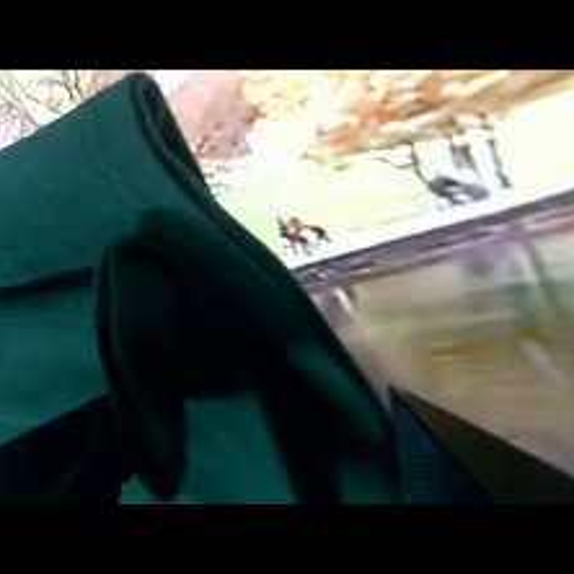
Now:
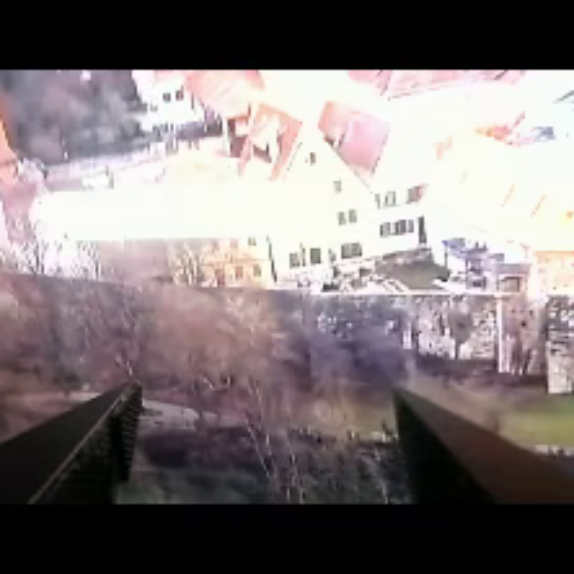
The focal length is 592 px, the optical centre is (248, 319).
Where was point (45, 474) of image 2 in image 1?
on the gripper
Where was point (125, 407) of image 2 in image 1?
on the gripper
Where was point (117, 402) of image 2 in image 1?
on the gripper
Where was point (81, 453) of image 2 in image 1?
on the gripper
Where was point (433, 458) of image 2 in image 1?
on the gripper
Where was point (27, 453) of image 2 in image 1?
on the gripper
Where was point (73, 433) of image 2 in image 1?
on the gripper
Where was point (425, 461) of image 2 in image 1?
on the gripper
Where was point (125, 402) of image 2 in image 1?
on the gripper
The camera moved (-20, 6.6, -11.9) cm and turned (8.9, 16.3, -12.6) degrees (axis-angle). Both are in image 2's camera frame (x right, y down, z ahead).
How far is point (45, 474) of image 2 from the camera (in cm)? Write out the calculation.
Same point in image 1: it moves with the camera, so can't triangulate
Estimated depth ≈ 11.4 cm
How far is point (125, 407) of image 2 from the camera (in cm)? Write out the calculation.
Same point in image 1: it moves with the camera, so can't triangulate
Estimated depth ≈ 15.2 cm
